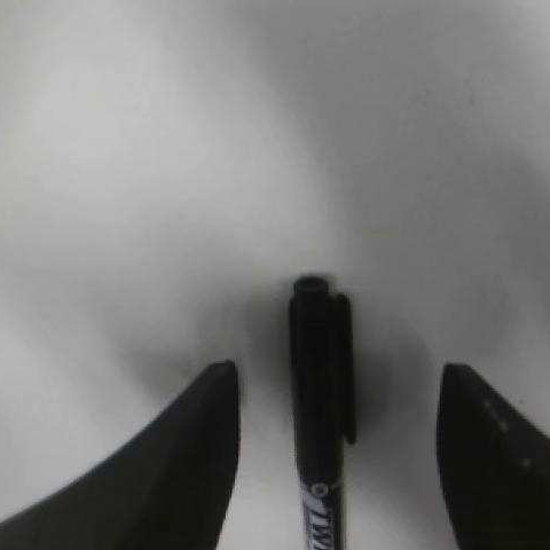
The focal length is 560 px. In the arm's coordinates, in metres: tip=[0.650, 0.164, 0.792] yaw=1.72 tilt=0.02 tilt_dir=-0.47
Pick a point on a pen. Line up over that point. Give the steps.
Pen: at (321, 346)
Going straight down, the gripper lands at: (336, 393)
Gap right in the picture ≈ -0.003 m
Gap up in the picture ≈ 0.012 m
Picture right, in the arm's axes = (cos(yaw), sin(yaw)) = (cos(1.72), sin(1.72)) = (-0.149, 0.989)
Picture up, in the arm's axes = (-sin(yaw), cos(yaw)) = (-0.989, -0.149)
Move = gap right × picture right + gap up × picture up = -0.003 × (-0.149, 0.989) + 0.012 × (-0.989, -0.149) = (-0.011, -0.005) m
Target = tip + move = (0.650, 0.164) + (-0.011, -0.005) = (0.639, 0.159) m
Distance to move = √((-0.011)² + (-0.005)²) = 0.012 m
Lined up before the move (within 0.02 m)? 0.012 < 0.02, so yes
